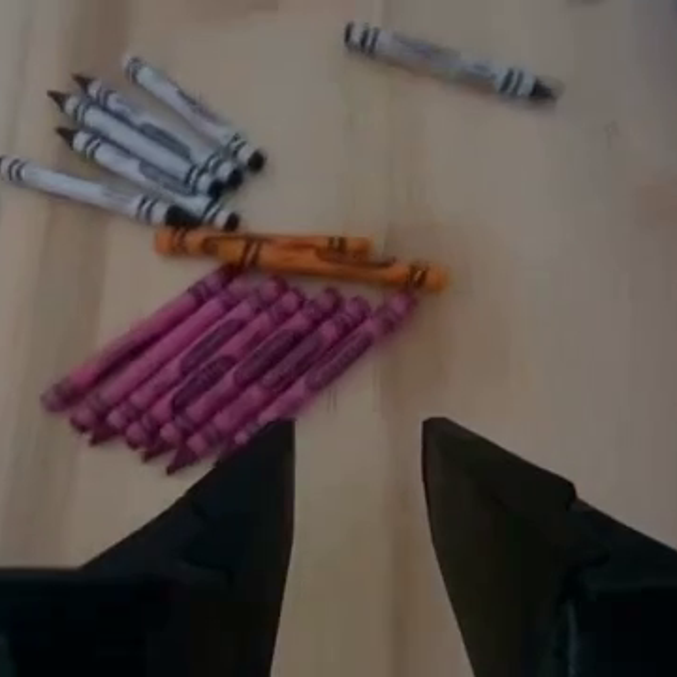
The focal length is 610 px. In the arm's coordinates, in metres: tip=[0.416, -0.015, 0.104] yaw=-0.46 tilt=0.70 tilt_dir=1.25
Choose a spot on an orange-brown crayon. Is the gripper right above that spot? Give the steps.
Orange-brown crayon: at (241, 251)
Going straight down, the gripper lands at: (379, 502)
Gap right in the image ~ -0.048 m
Gap up in the image ~ 0.089 m
Image right, in the arm's axes = (cos(yaw), sin(yaw)) = (cos(-0.46), sin(-0.46)) = (0.896, -0.444)
Image up, in the arm's axes = (-sin(yaw), cos(yaw)) = (0.444, 0.896)
Move = gap right * image right + gap up * image up = -0.048 * (0.896, -0.444) + 0.089 * (0.444, 0.896) = (-0.003, 0.101) m
Goal = tip + move = (0.416, -0.015) + (-0.003, 0.101) = (0.413, 0.086) m
Distance to move = sqrt((-0.003)**2 + 0.101**2) = 0.101 m
Lined up (within 0.02 m)? 0.101 >= 0.02, so no
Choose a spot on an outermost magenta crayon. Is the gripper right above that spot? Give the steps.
Outermost magenta crayon: at (125, 348)
Going straight down, the gripper lands at: (379, 502)
Gap right in the image ~ -0.092 m
Gap up in the image ~ 0.055 m
Image right, in the arm's axes = (cos(yaw), sin(yaw)) = (cos(-0.46), sin(-0.46)) = (0.896, -0.444)
Image up, in the arm's axes = (-sin(yaw), cos(yaw)) = (0.444, 0.896)
Move = gap right * image right + gap up * image up = -0.092 * (0.896, -0.444) + 0.055 * (0.444, 0.896) = (-0.058, 0.090) m
Goal = tip + move = (0.416, -0.015) + (-0.058, 0.090) = (0.358, 0.075) m
Distance to move = sqrt((-0.058)**2 + 0.090**2) = 0.107 m
Lined up (within 0.02 m)? 0.107 >= 0.02, so no
